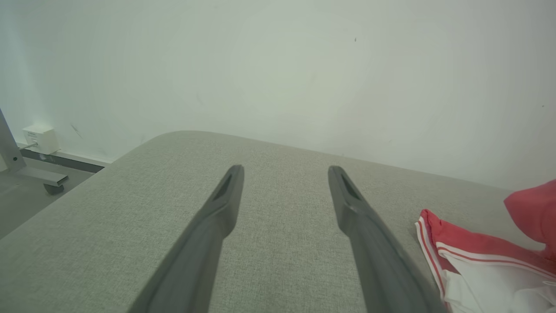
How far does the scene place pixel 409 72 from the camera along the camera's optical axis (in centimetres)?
55.2

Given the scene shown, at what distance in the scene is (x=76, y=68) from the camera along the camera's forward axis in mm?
640

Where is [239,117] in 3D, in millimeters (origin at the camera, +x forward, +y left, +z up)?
(657, 121, 151)

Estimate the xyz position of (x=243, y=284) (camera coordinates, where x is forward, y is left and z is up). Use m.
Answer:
(0.199, 0.033, -0.114)

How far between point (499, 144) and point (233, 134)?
2.683ft

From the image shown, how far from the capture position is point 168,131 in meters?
0.704

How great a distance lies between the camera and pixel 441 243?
24.7 cm

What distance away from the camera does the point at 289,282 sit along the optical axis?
20.5cm

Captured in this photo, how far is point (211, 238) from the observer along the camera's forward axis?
7.1cm

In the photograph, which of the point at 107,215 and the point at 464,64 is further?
the point at 464,64

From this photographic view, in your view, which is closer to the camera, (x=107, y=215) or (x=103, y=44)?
(x=107, y=215)

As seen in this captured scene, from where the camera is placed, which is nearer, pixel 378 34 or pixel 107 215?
pixel 107 215

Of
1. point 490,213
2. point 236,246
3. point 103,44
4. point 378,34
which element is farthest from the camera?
point 103,44

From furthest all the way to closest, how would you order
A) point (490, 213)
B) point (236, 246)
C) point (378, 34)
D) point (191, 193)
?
point (378, 34) → point (490, 213) → point (191, 193) → point (236, 246)

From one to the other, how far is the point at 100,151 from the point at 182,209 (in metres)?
0.761

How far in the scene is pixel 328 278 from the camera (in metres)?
0.213

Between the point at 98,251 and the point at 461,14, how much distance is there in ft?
2.686

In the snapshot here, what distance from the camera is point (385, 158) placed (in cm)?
66.6

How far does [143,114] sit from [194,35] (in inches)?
12.37

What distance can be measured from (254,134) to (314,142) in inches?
7.59

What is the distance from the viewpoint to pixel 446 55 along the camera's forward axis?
1.720 feet

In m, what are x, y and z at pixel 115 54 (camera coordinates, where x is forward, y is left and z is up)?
(0.608, 0.490, 0.334)
